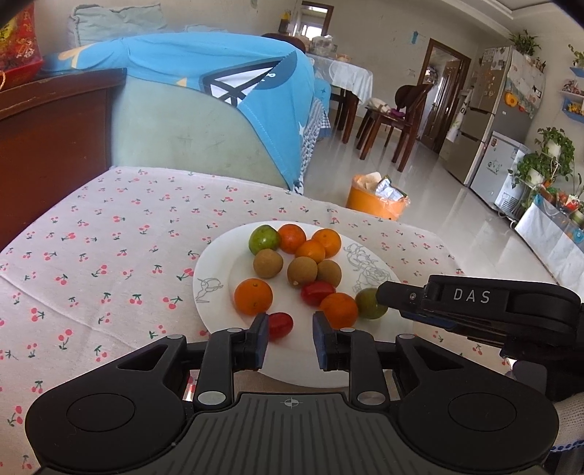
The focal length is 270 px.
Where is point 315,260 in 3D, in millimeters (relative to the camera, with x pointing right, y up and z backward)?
(22, -7, -265)

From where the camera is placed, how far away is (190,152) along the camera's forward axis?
15.04 inches

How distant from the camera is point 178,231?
286mm

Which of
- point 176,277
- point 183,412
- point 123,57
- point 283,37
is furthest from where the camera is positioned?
point 283,37

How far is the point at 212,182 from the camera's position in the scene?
0.393 m

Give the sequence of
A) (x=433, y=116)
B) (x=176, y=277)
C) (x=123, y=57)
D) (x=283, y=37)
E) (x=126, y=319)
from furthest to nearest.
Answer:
(x=433, y=116)
(x=283, y=37)
(x=123, y=57)
(x=176, y=277)
(x=126, y=319)

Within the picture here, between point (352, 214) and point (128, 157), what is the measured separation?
0.389 meters

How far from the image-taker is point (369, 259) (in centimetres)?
30.4

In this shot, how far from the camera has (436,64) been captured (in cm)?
351.0

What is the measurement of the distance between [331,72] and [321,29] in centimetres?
247.2

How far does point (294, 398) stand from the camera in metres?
0.061

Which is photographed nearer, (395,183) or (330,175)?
(330,175)

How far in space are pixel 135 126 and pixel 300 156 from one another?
10.92 inches

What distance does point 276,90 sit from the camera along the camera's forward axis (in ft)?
1.062

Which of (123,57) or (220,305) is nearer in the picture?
(220,305)

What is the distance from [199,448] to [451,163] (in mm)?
3716

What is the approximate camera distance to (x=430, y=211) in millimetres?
1695

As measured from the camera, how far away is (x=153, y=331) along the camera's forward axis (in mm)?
184

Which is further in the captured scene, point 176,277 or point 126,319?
point 176,277

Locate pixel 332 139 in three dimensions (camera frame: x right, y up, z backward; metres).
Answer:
(0.379, 1.081, -2.429)

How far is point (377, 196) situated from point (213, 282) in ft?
2.138

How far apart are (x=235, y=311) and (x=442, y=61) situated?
18.030 ft

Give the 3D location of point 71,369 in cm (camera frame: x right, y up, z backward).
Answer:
(-15.8, -8.3, -13.3)
